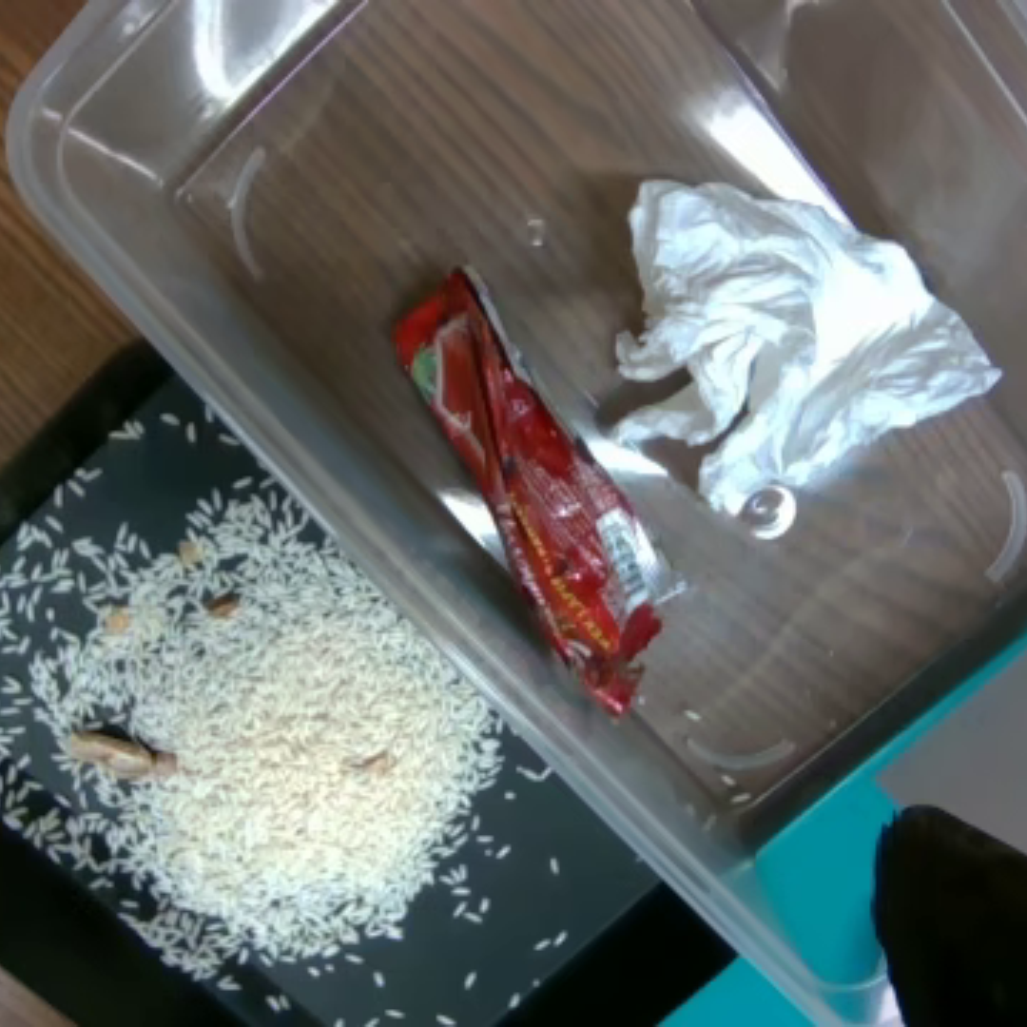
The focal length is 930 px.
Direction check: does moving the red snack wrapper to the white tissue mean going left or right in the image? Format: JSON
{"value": "right"}

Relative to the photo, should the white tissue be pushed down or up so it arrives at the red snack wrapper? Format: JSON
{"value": "down"}

